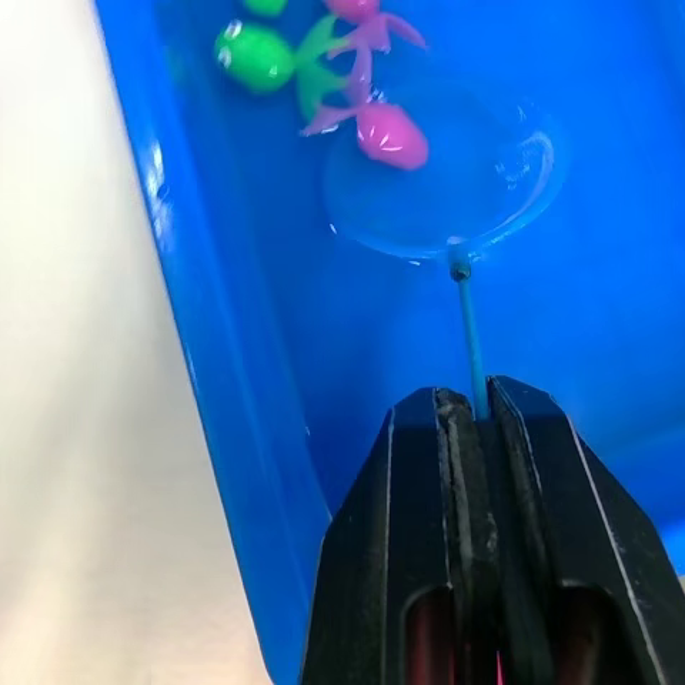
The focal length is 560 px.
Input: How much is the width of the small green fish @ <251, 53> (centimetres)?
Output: About 2.3 centimetres.
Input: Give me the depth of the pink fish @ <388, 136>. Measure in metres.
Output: About 0.166 metres.
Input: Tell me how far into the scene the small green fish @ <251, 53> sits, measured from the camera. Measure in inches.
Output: About 6.7 inches.
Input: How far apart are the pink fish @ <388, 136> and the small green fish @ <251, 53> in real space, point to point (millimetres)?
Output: About 50 millimetres.
